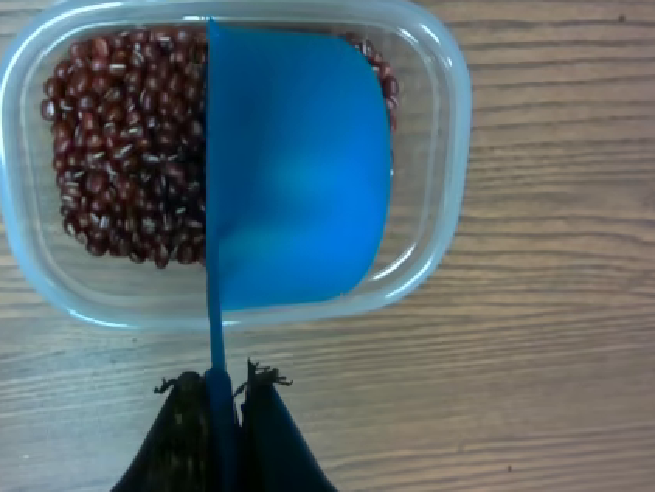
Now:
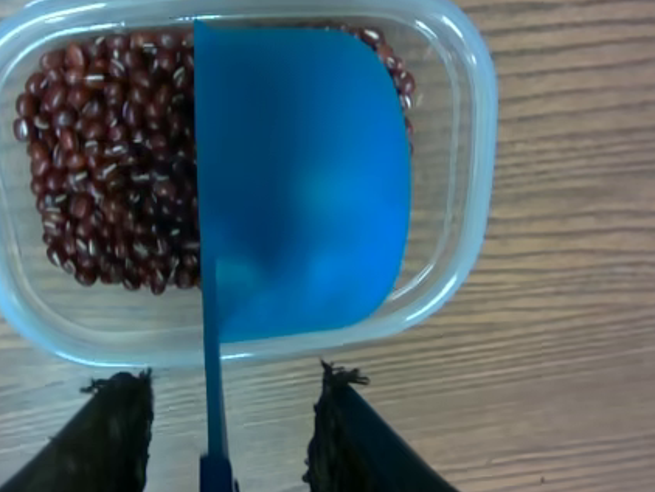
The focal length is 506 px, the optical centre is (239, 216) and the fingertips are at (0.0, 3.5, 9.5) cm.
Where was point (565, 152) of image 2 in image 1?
[539, 160]
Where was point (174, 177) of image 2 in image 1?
[181, 161]
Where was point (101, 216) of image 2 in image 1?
[114, 192]
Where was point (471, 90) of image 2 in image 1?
[449, 98]
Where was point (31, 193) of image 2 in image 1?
[53, 169]
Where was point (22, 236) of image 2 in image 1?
[44, 211]
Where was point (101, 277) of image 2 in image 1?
[110, 249]
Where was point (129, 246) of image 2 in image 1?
[138, 220]
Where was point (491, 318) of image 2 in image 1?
[466, 311]
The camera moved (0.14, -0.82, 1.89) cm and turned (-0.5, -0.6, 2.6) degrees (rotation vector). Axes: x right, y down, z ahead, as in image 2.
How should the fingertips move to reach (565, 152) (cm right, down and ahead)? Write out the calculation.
Same point in image 1: (539, 160)
Lens distortion: small
Without the rotation = (539, 160) rotated by (0.5, 0.6, -2.6) degrees = (544, 141)
Disparity in x = 544 - 565 = -21 px
Pixels from centre = 544 - 239 = 305 px
Depth = (focal length × move right - pixels from centre × move ahead) / disparity = (506 × 0.14 - 305 × 1.89) / (-21) = (70.84 - 576.45) / (-21) = -505.61 / (-21) = 24.1 cm
Right of the camera ≈ 15.8 cm
Down from the camera ≈ -3.0 cm
Offset = (right, down, depth) - fingertips = (15.8, -3.0, 24.1) - (0.0, 3.5, 9.5) = (15.8, -6.5, 14.6) cm
Between the fingers? no
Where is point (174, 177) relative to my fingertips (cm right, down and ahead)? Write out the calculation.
Same point in image 1: (181, 161)
Lens distortion: small
Without the rotation = (181, 161) rotated by (0.5, 0.6, -2.6) degrees = (184, 159)
Disparity in y = 159 - 177 = -18 px
Pixels from centre = 159 - 216 = -57 px
Depth = (focal length × move down - pixels from centre × move ahead) / disparity = (506 × (-0.82) - (-57) × 1.89) / (-18) = (-414.92 - (-107.73)) / (-18) = -307.19 / (-18) = 17.1 cm
Right of the camera = (x - centre x) × depth / focal length = (174 - 239) × 17.1 / 506 = -2.2 cm
Down from the camera = (y - centre y) × depth / focal length = (177 - 216) × 17.1 / 506 = -1.3 cm
Offset = (right, down, depth) - fingertips = (-2.2, -1.3, 17.1) - (0.0, 3.5, 9.5) = (-2.2, -4.8, 7.6) cm
Between the fingers? no
